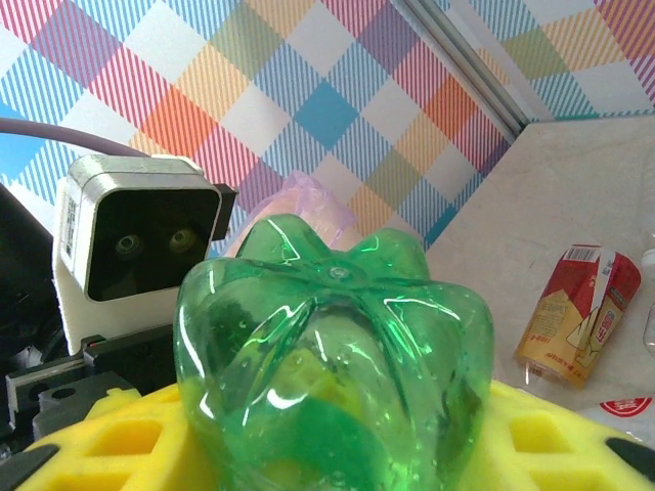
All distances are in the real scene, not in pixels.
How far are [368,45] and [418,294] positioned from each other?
72.2cm

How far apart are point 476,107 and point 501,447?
82.6cm

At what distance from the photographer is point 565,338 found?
381 millimetres

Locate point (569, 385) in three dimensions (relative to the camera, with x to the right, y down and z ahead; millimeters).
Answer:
(235, 132, 379)

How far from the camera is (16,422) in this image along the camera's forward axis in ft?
0.411

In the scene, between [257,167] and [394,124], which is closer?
[257,167]

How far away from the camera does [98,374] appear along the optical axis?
13.3 centimetres

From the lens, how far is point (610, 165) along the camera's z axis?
0.542 m

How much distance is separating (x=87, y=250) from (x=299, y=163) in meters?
0.601

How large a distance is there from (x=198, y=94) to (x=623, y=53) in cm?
60.2

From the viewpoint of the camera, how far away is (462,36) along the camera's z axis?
0.703m

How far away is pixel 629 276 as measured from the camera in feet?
1.295

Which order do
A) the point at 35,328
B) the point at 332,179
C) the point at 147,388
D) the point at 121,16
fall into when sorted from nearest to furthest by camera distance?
1. the point at 147,388
2. the point at 35,328
3. the point at 121,16
4. the point at 332,179

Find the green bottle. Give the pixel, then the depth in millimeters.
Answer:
(333, 348), 57 millimeters

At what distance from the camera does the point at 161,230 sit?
0.137 metres

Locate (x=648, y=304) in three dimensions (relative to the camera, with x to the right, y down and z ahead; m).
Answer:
(0.325, 0.057, 0.398)

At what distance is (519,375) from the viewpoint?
45.4 cm

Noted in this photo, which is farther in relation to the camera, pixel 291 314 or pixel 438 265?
pixel 438 265
